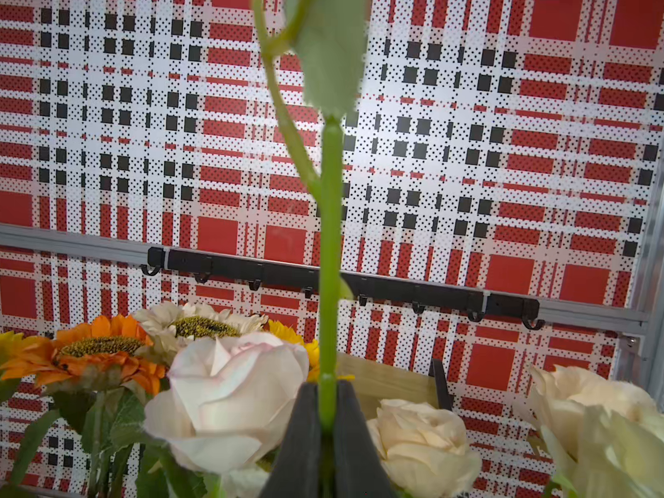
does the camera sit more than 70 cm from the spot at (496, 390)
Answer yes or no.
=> No.
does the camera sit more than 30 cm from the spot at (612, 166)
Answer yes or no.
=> Yes.
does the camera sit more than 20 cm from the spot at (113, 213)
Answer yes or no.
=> Yes.
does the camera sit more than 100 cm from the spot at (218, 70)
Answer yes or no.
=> No.
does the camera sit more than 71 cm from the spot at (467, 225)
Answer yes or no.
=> No.
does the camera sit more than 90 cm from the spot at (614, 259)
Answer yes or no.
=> No.
